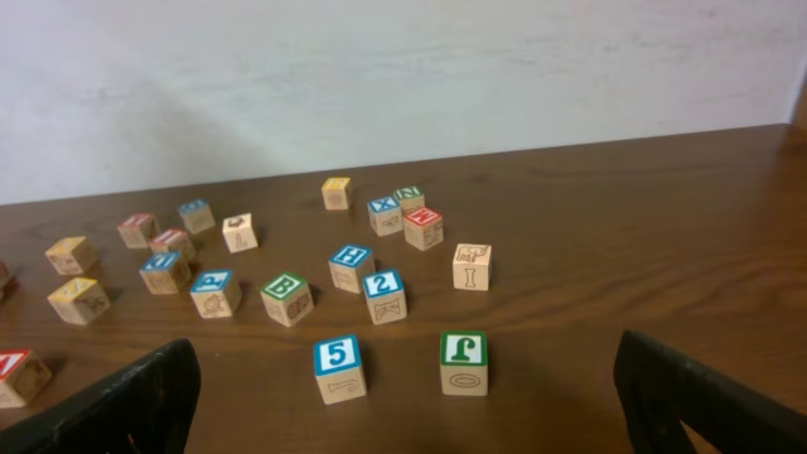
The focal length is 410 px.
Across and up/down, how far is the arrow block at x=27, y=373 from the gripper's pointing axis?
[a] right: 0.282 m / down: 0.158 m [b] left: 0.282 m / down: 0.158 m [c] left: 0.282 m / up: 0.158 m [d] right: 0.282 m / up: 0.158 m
b

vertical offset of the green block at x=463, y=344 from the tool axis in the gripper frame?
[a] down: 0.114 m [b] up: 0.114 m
a

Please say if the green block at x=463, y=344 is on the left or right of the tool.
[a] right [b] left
a

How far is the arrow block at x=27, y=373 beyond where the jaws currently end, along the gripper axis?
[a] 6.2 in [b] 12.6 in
a

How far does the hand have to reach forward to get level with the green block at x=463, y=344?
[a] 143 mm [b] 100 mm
a

